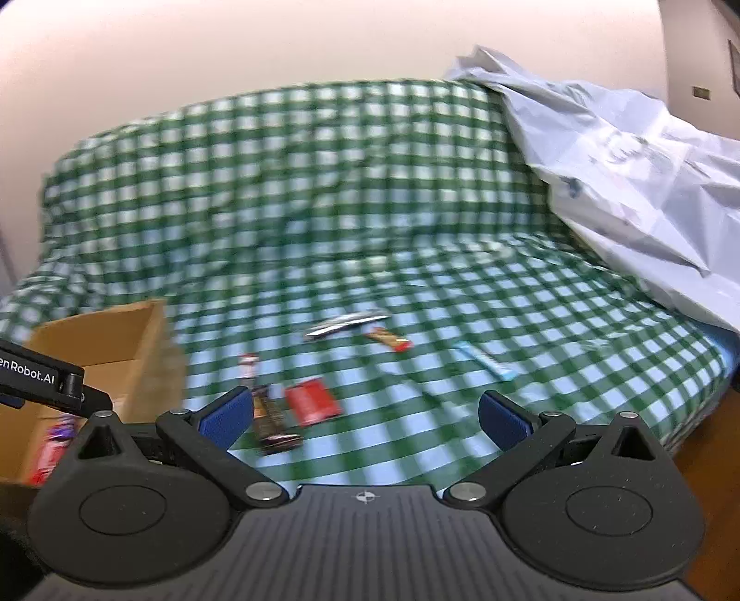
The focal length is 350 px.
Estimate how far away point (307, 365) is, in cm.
52.4
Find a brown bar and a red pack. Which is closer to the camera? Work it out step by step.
Brown bar: at (273, 421), depth ≈ 41.0 cm
Red pack: at (312, 400), depth ≈ 45.3 cm
Depths: 41.0 < 45.3
Closer to the camera: brown bar
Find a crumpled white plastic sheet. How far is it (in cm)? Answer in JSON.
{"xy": [625, 171], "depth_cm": 68.7}
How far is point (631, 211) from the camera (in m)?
0.645
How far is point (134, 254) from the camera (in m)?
0.666
